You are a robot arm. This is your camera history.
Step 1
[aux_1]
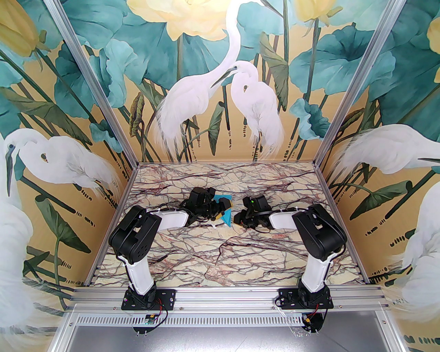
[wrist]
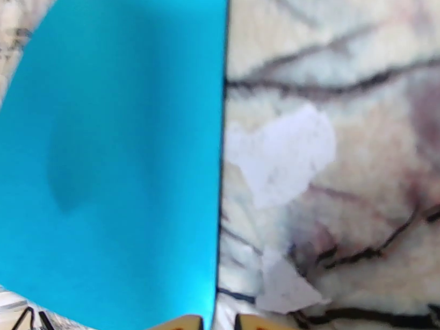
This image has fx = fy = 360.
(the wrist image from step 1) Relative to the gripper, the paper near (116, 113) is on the left.
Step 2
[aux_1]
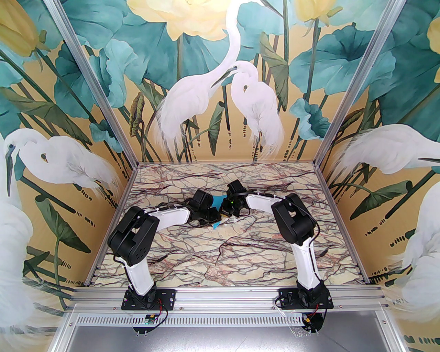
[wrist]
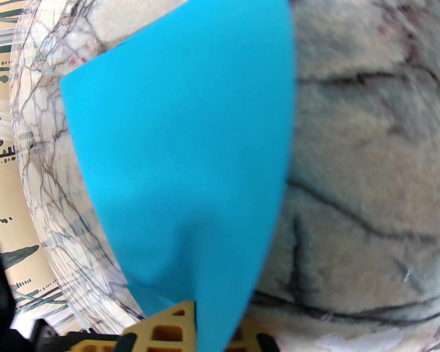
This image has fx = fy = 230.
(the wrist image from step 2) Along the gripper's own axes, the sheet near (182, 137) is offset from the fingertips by 0.008 meters left, 0.063 meters up and 0.011 meters forward.
